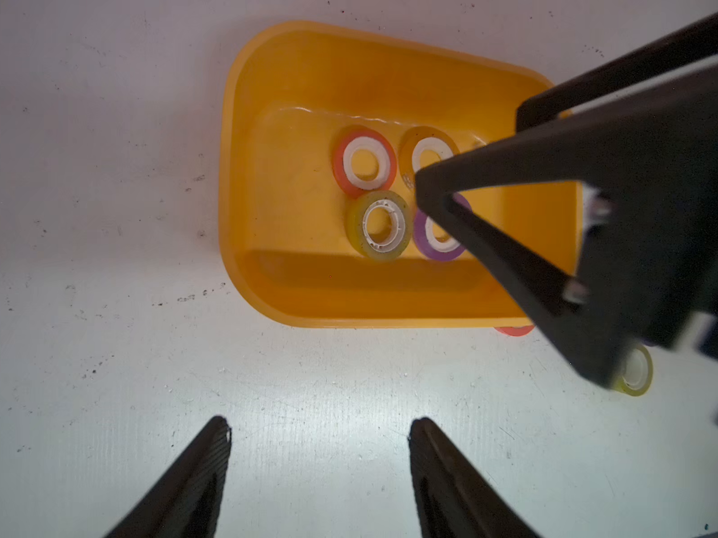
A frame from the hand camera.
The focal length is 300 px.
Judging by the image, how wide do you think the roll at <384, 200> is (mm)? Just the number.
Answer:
47
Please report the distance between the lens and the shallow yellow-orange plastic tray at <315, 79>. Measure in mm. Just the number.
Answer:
212
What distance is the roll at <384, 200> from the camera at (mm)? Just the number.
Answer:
227
